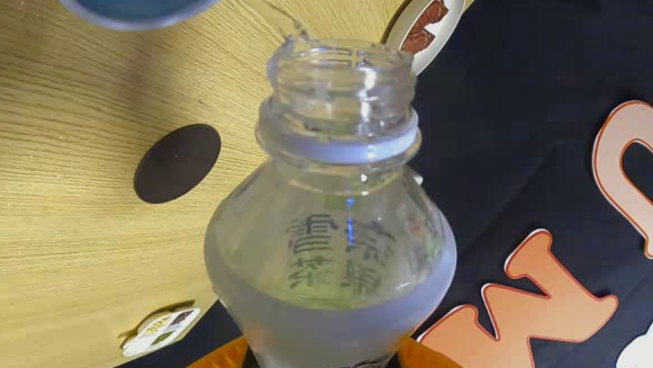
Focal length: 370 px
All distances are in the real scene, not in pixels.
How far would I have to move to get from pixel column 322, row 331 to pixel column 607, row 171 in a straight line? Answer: Approx. 797 mm.
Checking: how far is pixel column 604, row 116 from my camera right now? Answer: Approx. 623 mm.
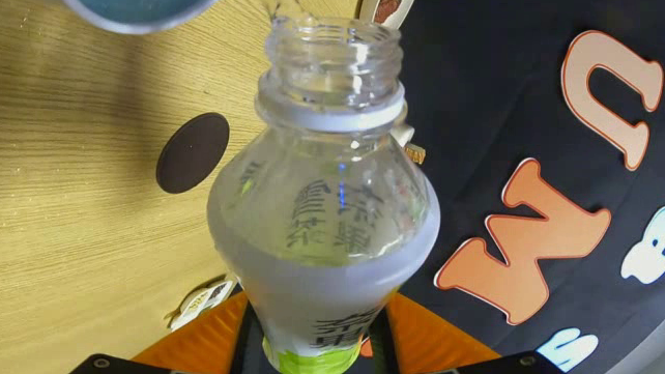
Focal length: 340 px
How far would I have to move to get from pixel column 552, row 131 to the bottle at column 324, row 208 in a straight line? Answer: Approx. 742 mm.
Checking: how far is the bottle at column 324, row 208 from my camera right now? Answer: Approx. 77 mm.
